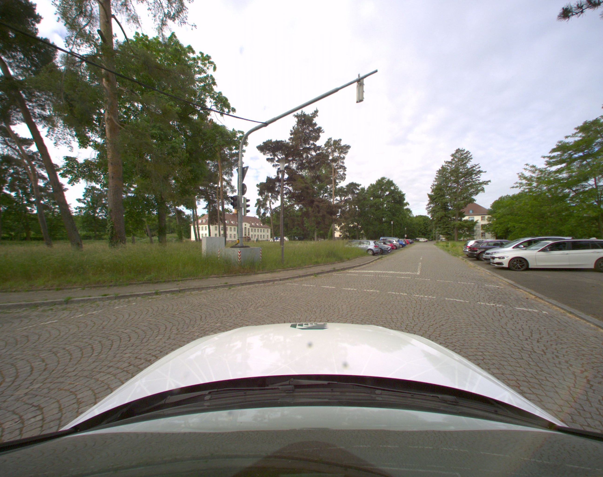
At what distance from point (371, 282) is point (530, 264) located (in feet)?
28.3

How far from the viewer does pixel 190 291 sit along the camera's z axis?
7.22 meters

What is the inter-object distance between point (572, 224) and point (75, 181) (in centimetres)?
3910

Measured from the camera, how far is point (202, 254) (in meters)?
9.86

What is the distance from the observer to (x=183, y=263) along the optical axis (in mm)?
9221

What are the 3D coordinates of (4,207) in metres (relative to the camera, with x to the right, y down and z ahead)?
(-84.63, -8.10, 63.29)

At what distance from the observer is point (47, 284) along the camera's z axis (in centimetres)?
702

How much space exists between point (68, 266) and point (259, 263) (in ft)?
21.8

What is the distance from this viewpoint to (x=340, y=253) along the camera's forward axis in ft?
50.3

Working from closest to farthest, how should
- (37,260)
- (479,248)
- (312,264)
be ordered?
1. (37,260)
2. (312,264)
3. (479,248)

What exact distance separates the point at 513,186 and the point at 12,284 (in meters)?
28.5

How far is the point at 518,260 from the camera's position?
10762 mm

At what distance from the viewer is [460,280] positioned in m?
8.31

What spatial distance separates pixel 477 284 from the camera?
25.3 ft

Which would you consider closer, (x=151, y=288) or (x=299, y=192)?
(x=151, y=288)

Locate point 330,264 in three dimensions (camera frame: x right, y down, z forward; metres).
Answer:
(1.46, 1.60, 13.14)

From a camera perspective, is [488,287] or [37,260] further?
[37,260]

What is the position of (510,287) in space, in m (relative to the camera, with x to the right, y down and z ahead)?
(6.89, 1.67, 7.60)

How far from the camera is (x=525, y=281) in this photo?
8.18 meters

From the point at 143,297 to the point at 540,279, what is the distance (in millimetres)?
13430

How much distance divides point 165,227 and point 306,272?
15.4 metres

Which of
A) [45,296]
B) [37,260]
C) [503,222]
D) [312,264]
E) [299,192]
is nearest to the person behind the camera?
[45,296]
